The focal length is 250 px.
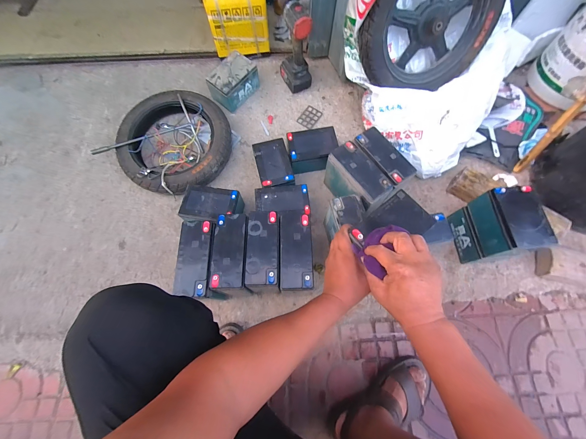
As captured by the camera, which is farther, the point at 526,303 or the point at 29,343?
the point at 526,303

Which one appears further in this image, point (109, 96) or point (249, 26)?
point (109, 96)

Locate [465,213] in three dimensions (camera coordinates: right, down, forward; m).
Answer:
(0.482, -0.016, 0.691)

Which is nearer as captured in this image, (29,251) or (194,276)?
(194,276)

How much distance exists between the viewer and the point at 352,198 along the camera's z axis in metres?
0.609

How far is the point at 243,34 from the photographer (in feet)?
2.849

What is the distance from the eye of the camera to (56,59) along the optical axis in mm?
973

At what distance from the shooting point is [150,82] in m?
0.937

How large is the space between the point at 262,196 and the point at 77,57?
1.018 metres

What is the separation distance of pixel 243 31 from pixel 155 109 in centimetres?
40.9

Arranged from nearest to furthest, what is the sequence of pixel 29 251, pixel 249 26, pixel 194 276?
pixel 194 276 → pixel 29 251 → pixel 249 26

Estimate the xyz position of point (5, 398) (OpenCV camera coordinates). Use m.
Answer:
(-0.735, 0.457, 0.630)

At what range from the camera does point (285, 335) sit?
1.106ft

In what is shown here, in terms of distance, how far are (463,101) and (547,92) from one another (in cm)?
45.8

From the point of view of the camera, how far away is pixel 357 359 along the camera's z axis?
2.214 ft

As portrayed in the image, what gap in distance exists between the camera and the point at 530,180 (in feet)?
2.676

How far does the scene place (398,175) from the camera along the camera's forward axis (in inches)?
24.82

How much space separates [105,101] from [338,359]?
47.67 inches

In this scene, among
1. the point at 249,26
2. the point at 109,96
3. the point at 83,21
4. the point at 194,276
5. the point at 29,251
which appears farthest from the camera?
the point at 83,21

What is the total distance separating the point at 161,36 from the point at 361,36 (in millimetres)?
880

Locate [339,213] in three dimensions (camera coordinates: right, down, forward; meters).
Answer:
(0.113, -0.013, 0.592)

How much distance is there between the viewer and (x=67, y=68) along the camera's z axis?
96.7 cm

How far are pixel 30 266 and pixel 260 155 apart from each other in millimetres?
749
